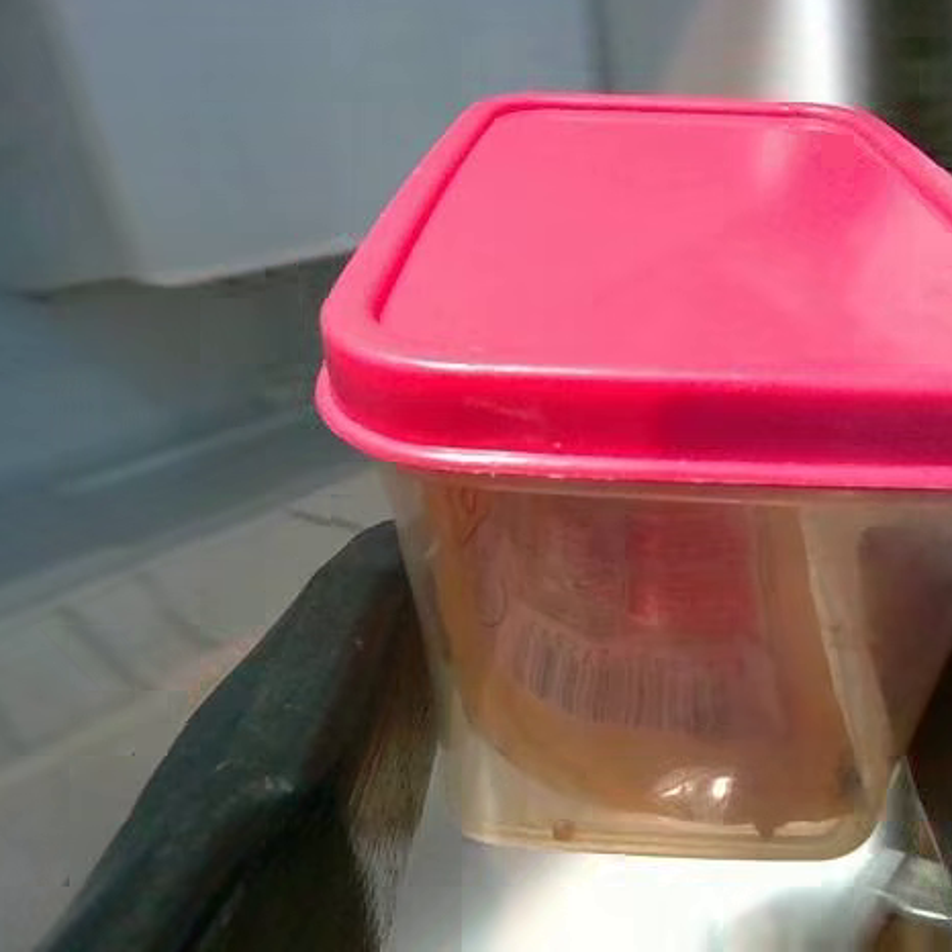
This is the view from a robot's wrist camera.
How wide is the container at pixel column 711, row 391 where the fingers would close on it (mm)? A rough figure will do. I'd say 65 mm.
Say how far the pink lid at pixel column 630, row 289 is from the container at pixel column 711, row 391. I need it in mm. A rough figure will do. It's about 16 mm.
